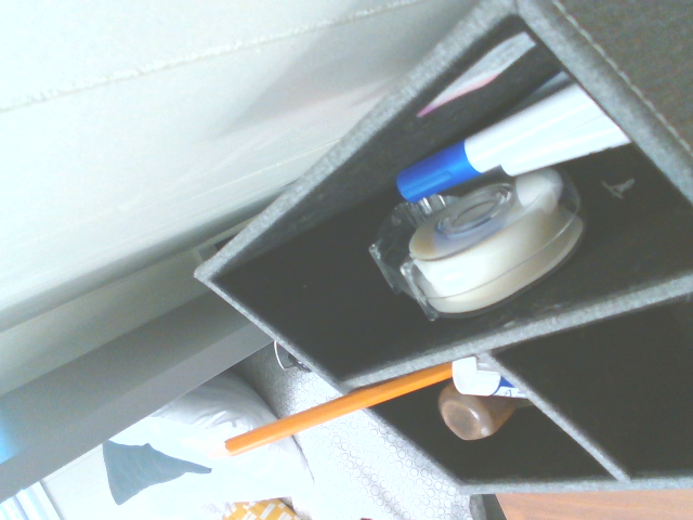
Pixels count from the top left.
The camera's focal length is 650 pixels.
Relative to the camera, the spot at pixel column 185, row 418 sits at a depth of 99.1 cm.
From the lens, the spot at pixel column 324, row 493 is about 117.6 cm away.
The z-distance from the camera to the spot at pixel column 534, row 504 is 51.2 cm.
